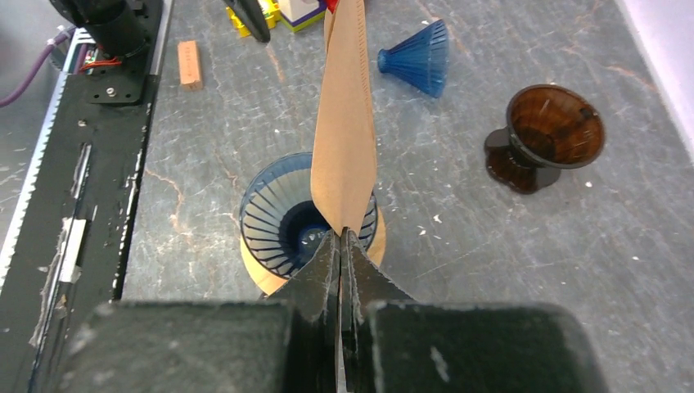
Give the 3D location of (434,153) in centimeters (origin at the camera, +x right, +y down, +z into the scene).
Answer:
(11.3, -5.6, 45.0)

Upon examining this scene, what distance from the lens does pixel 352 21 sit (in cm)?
14.1

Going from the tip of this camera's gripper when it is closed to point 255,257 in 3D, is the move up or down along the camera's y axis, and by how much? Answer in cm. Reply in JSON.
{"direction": "down", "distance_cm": 2.3}

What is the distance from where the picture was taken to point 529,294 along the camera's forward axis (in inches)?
15.23

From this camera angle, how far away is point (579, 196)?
434mm

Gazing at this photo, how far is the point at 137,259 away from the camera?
386 mm

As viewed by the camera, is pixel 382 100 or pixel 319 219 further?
pixel 382 100

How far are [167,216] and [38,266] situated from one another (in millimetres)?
138

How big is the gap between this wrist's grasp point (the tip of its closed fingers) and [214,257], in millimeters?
285

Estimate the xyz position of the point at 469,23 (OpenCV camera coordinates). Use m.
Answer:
(0.190, -0.267, 0.538)

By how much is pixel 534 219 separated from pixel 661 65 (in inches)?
13.33

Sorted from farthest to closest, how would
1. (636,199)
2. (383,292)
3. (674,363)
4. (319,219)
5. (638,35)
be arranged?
1. (638,35)
2. (636,199)
3. (674,363)
4. (319,219)
5. (383,292)

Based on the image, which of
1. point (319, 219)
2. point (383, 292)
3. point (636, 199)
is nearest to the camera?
point (383, 292)

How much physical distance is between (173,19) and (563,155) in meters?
0.56

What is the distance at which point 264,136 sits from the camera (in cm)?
45.0

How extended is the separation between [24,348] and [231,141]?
29.7cm

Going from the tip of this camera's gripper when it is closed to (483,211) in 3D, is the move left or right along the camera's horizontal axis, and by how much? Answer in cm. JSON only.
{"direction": "right", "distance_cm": 16.6}

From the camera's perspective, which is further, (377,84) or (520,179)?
(377,84)

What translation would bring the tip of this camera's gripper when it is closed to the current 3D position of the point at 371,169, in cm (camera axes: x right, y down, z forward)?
(1.3, -3.0, 1.0)

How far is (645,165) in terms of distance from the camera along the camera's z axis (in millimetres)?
453

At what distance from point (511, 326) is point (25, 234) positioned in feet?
1.69

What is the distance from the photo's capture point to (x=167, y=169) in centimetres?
42.9

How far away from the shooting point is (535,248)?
1.335ft

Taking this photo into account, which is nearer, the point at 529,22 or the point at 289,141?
the point at 289,141

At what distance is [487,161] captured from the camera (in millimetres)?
443

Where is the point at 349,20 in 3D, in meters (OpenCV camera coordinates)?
(0.002, -0.070, 0.140)

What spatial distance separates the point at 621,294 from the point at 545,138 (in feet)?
0.64
